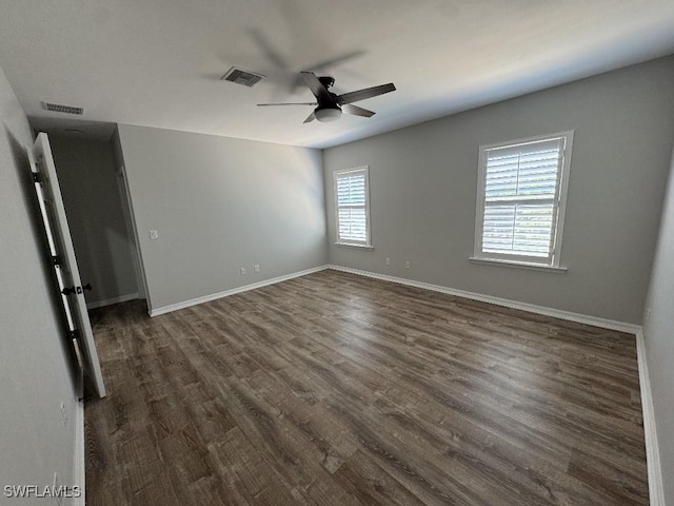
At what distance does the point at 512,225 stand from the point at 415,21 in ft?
8.75

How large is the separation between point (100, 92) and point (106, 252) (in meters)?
2.98

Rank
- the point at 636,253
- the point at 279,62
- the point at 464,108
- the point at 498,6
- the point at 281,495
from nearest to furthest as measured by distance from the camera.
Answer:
the point at 281,495 < the point at 498,6 < the point at 279,62 < the point at 636,253 < the point at 464,108

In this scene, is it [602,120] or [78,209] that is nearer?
[602,120]

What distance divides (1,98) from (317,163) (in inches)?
177

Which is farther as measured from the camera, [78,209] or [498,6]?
[78,209]

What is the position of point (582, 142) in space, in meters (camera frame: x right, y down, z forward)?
(2.59, -1.16, 2.86)

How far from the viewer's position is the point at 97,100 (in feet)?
8.90

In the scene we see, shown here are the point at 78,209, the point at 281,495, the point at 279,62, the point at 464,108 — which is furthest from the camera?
the point at 78,209

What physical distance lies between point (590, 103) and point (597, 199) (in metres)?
0.98

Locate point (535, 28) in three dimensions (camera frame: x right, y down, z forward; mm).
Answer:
(1413, -1593, 1931)

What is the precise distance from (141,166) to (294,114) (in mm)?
2211

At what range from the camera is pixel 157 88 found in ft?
8.31

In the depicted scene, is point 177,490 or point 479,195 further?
point 479,195

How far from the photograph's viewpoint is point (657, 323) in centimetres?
202

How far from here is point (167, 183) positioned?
12.9 ft

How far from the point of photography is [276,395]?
217 cm

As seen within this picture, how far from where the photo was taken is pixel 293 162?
538 centimetres

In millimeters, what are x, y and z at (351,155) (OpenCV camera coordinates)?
(279, -1912, 5324)

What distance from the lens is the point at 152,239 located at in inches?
152

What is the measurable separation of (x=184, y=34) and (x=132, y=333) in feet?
10.9

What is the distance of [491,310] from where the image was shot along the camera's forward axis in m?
3.54

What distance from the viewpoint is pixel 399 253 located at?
15.8 feet
